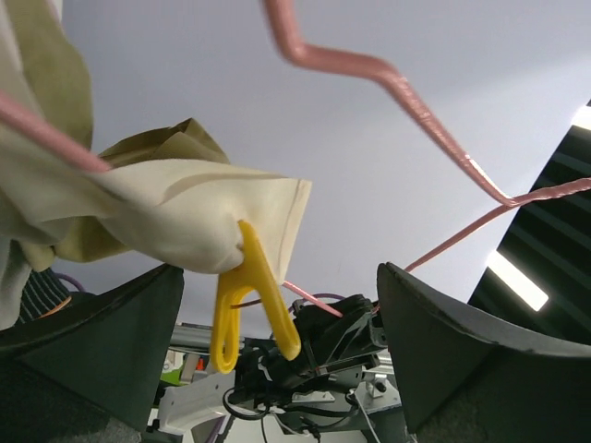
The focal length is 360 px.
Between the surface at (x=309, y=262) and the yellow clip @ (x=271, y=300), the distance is 64.9 centimetres.
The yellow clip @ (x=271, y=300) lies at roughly 13.2 centimetres from the camera.
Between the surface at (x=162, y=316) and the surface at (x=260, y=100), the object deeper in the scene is the surface at (x=260, y=100).
